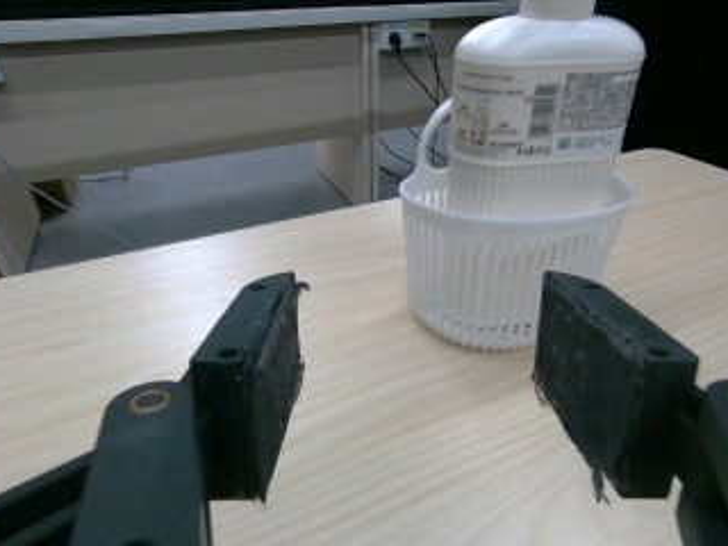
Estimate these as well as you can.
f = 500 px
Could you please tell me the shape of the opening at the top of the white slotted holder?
The opening looks rounded.

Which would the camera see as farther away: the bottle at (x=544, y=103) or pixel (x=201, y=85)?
pixel (x=201, y=85)

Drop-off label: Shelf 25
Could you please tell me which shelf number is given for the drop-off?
Shelf 25

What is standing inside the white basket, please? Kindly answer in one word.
Bottle

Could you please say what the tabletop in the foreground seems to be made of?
It seems to be made of light-coloured wood or a wood-look laminate.

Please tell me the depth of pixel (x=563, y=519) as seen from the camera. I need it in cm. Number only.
21.8

